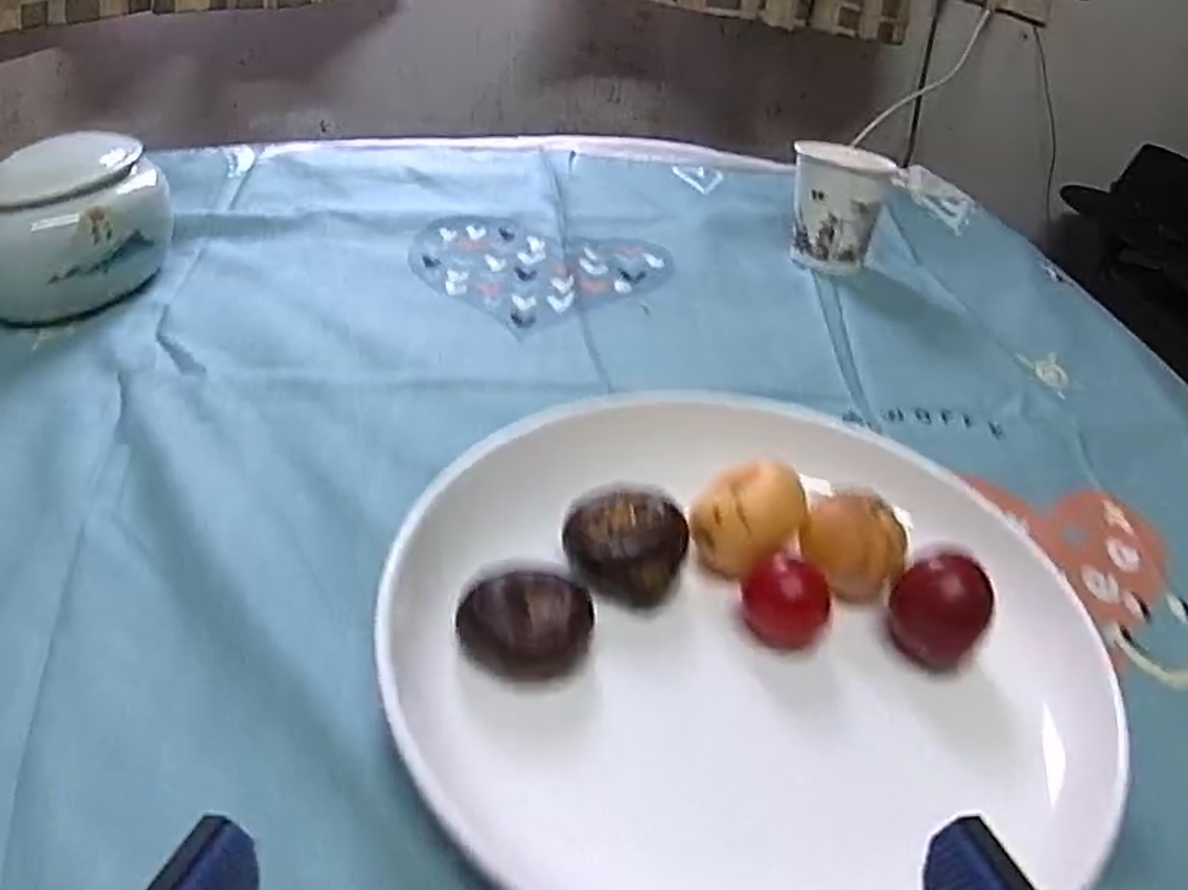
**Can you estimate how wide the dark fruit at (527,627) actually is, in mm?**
About 43 millimeters.

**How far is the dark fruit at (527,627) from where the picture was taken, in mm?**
About 274 millimeters.

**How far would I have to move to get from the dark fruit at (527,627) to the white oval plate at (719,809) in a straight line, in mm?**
About 81 millimeters.

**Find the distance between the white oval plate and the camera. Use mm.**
About 260 millimeters.

